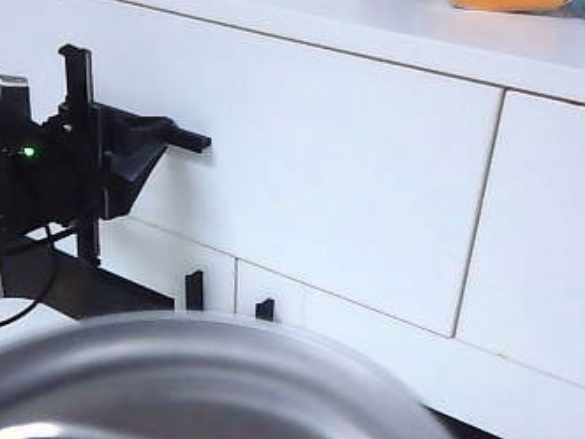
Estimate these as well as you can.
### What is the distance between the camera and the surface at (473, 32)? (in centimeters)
54.9

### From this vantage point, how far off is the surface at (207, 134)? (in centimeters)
65.7

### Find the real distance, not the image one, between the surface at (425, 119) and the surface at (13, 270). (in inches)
21.1

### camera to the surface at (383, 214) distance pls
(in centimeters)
59.1

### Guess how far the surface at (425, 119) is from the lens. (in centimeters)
54.7

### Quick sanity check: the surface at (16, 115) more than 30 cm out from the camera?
Yep

